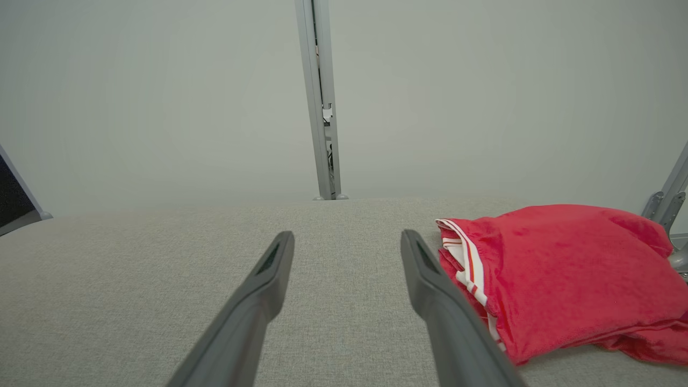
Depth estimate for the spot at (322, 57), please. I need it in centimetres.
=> approx. 64.2 centimetres
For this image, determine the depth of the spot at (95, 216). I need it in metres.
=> approx. 0.534 metres
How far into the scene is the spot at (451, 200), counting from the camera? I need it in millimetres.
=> approx. 482 millimetres
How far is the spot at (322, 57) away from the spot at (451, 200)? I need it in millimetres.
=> approx. 459 millimetres
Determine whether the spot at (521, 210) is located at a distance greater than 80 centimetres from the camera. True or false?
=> false
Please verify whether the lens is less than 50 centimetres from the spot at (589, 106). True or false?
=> false
